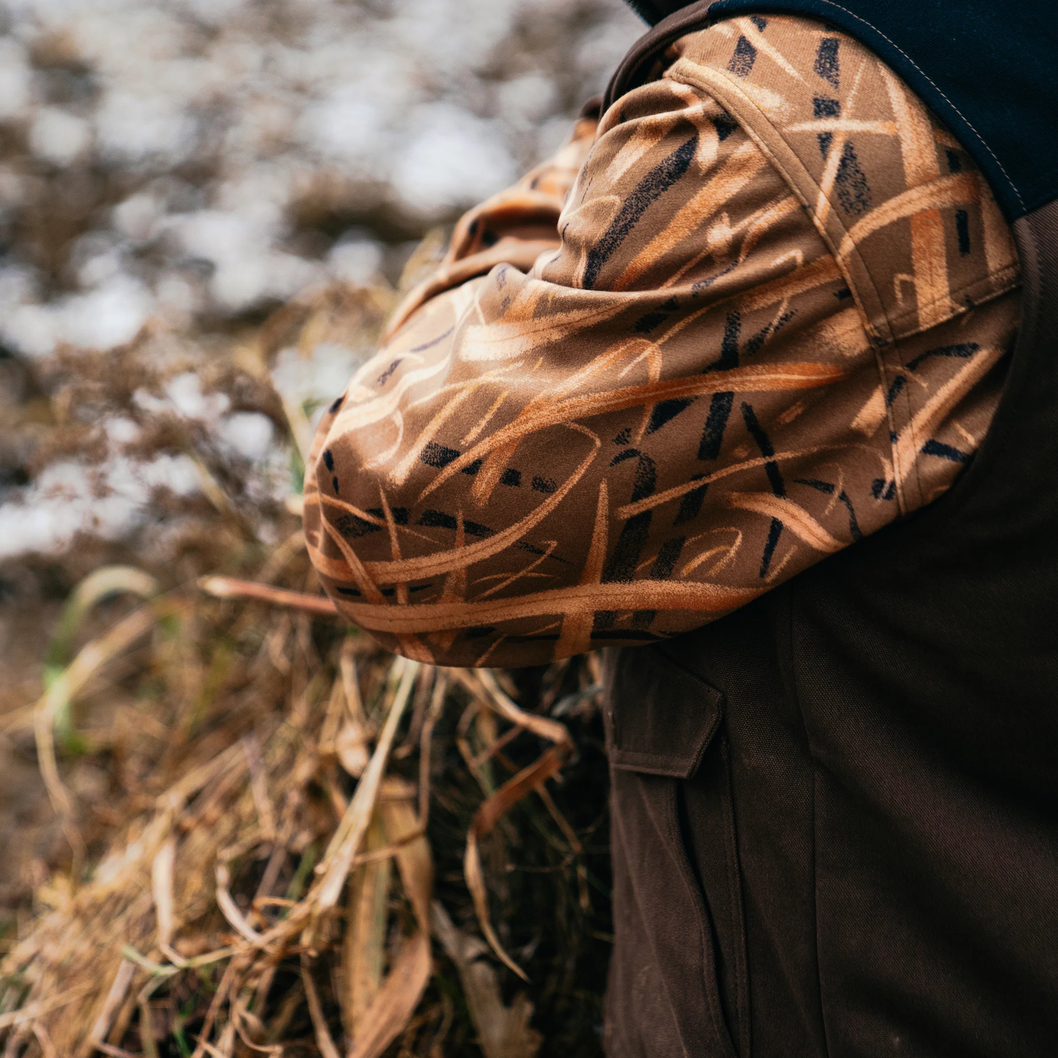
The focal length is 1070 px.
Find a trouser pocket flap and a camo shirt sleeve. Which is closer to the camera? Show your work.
Trouser pocket flap: pixel (657, 713), depth ≈ 61.8 cm
Camo shirt sleeve: pixel (670, 361), depth ≈ 49.0 cm
Depths: 49.0 < 61.8
Closer to the camera: camo shirt sleeve
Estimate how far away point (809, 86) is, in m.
0.46
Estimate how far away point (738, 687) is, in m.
0.57
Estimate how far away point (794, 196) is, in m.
0.46
